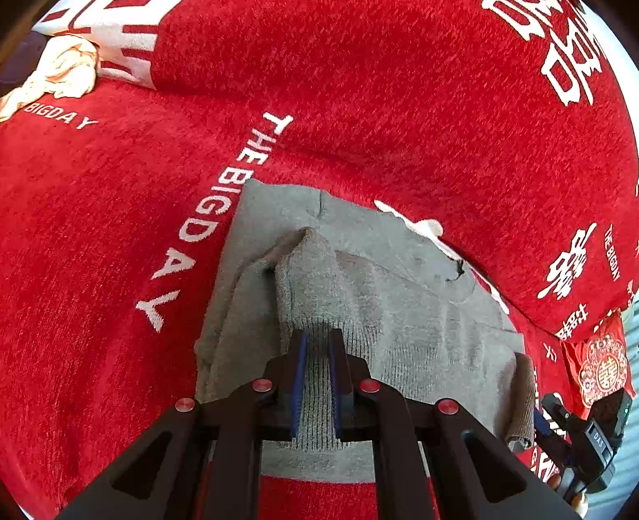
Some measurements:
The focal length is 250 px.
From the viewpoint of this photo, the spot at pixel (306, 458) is 11.1 centimeters away.
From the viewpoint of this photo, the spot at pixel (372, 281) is 18.5 centimeters away.
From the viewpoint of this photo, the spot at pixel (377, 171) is 28.0 centimeters away.
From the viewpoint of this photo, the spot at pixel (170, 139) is 22.1 centimeters away.
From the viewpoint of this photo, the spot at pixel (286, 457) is 10.8 centimeters away.
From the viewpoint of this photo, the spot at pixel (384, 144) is 24.0 centimeters away.
